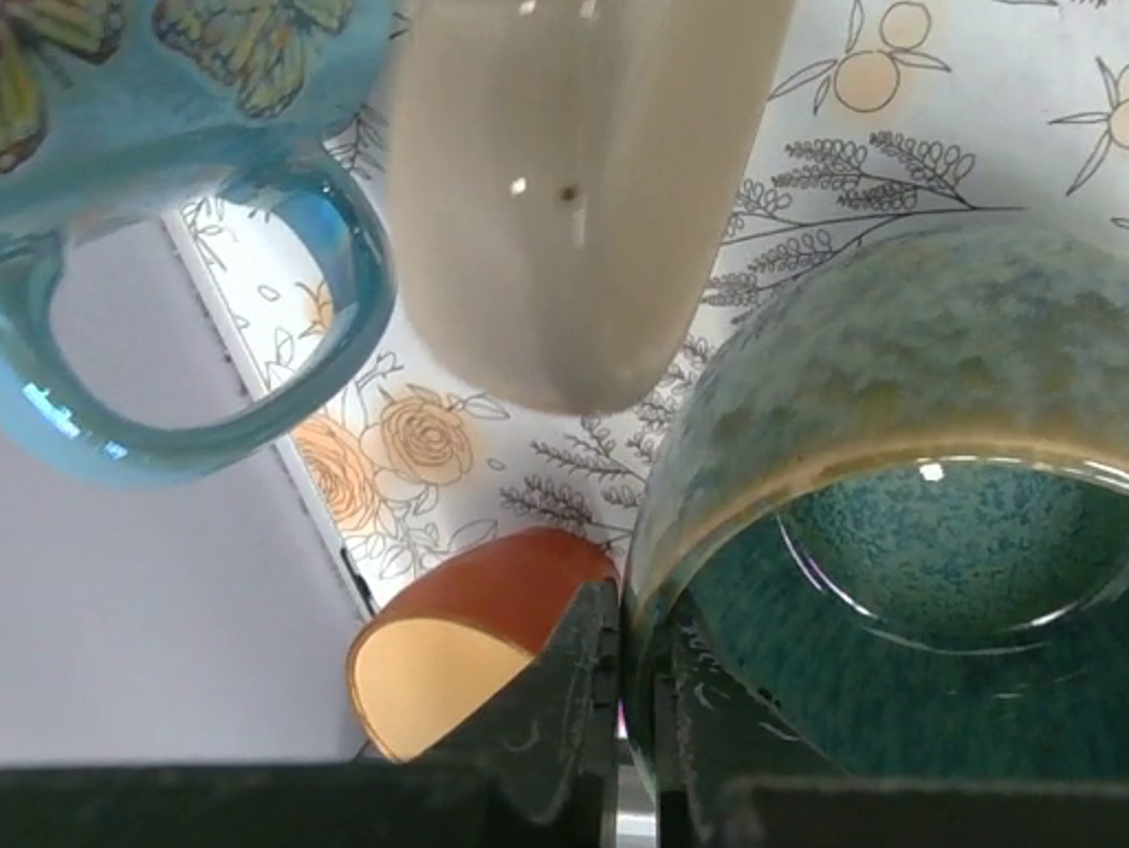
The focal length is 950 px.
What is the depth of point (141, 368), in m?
0.290
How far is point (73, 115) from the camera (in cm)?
12.3
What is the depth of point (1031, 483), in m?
0.159
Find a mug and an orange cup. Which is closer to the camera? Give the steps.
Mug: pixel (1000, 536), depth ≈ 16.5 cm
Orange cup: pixel (456, 635), depth ≈ 20.3 cm
Depths: 16.5 < 20.3
Answer: mug
